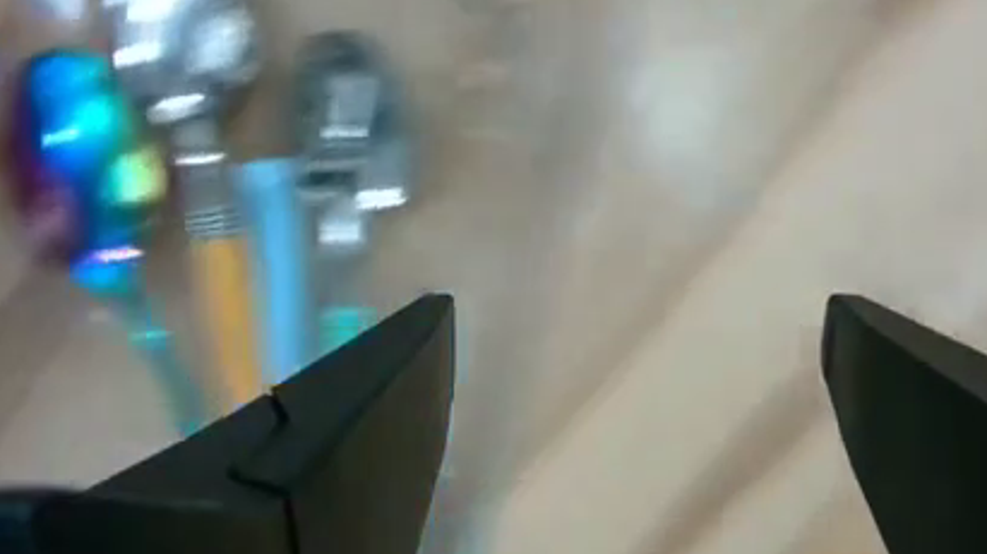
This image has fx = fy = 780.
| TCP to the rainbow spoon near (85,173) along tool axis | 11 centimetres |
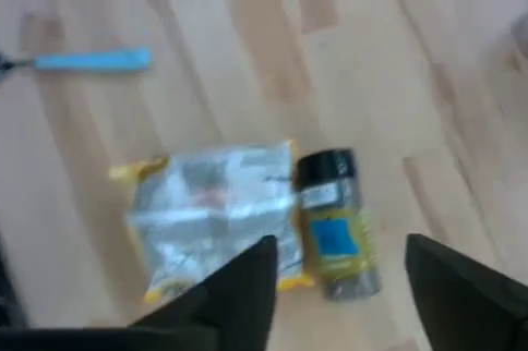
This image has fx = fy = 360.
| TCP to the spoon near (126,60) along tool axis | 21 centimetres |
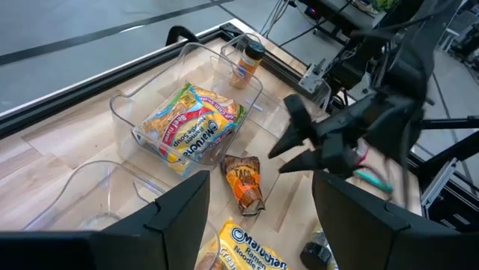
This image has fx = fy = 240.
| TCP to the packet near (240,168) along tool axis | 31 centimetres |
